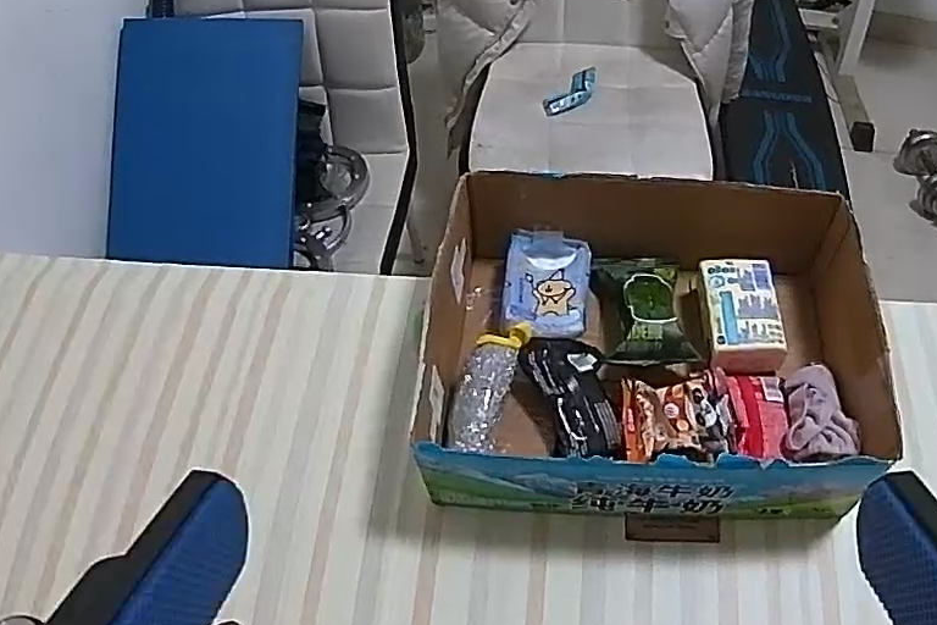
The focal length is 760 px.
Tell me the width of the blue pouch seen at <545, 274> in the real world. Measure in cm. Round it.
7cm
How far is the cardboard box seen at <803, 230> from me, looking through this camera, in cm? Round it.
65cm
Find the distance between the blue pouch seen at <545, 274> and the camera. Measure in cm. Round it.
65cm
